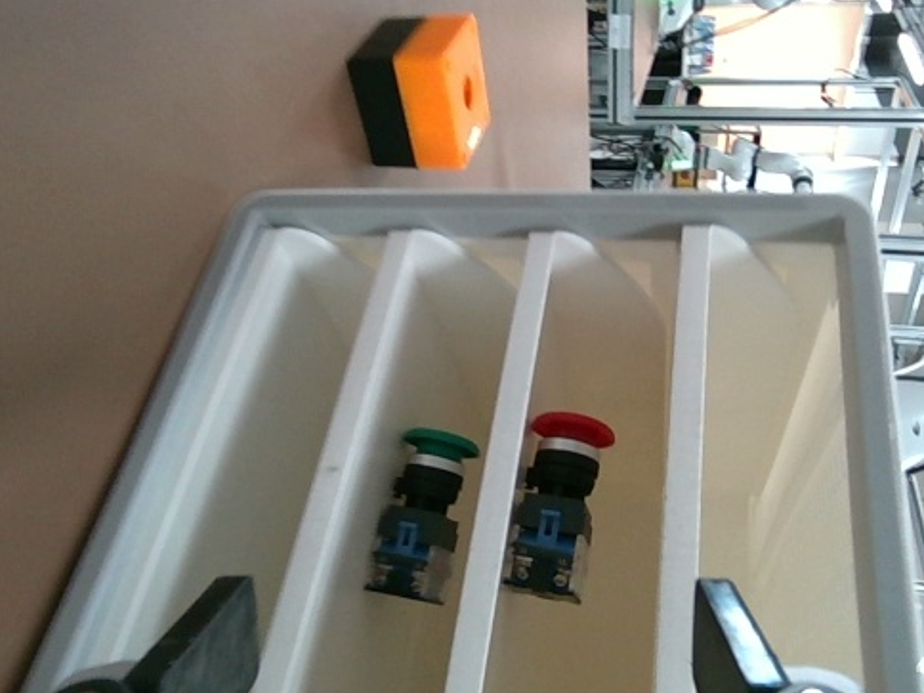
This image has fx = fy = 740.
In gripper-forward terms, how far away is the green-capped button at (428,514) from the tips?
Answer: The green-capped button at (428,514) is 18 centimeters ahead.
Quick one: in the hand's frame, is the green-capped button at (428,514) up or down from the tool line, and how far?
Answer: Shift 3 centimeters down.
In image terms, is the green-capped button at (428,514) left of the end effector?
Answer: Yep.
